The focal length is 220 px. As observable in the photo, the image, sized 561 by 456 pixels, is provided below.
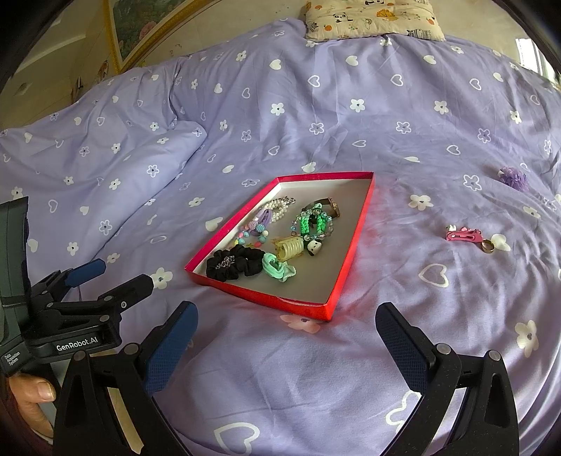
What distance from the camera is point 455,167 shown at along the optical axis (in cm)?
32.5

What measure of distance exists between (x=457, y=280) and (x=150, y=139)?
3.259 ft

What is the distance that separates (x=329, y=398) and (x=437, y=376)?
0.099 metres

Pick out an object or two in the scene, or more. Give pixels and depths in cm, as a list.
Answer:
- small pink plastic hair clip (463,234): 21.2 cm

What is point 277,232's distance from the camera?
1.096ft

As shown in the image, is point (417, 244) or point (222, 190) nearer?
point (417, 244)

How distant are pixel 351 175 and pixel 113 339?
16.14 inches

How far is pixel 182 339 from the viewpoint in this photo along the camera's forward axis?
0.081 m

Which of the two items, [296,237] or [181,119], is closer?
[296,237]

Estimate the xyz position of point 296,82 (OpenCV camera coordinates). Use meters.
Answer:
(0.034, -0.462, 0.510)

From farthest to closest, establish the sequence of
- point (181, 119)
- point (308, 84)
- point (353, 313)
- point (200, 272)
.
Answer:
point (181, 119), point (308, 84), point (200, 272), point (353, 313)

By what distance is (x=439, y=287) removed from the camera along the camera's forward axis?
0.577ft

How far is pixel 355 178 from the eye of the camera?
37.8cm

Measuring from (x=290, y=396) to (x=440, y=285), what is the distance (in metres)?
0.179

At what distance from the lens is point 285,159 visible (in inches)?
21.35

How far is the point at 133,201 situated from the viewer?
1.793 ft

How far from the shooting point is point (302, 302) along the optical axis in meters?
0.183

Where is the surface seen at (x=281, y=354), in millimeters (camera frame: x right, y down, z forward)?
(-3, 87, 149)
